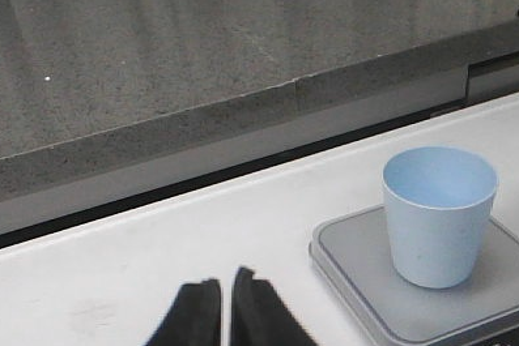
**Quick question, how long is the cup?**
10.1 centimeters or so.

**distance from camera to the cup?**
47.3 centimeters, roughly.

